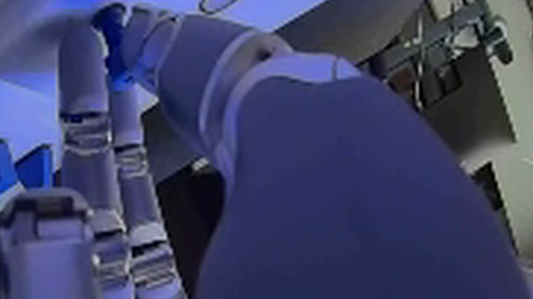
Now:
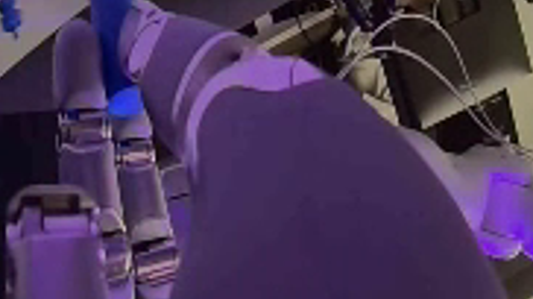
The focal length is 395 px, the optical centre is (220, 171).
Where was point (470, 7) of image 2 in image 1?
[451, 83]
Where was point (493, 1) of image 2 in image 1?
[474, 74]
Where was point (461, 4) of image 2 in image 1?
[442, 81]
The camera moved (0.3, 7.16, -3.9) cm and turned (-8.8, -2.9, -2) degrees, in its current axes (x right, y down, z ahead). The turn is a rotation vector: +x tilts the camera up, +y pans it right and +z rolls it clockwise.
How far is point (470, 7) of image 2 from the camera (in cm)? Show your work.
Same point in image 1: (451, 83)
Lens distortion: too large to triangulate
Estimated depth ≈ 127.0 cm
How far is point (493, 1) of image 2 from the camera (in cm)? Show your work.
Same point in image 1: (474, 74)
Lens distortion: too large to triangulate
Estimated depth ≈ 122.8 cm
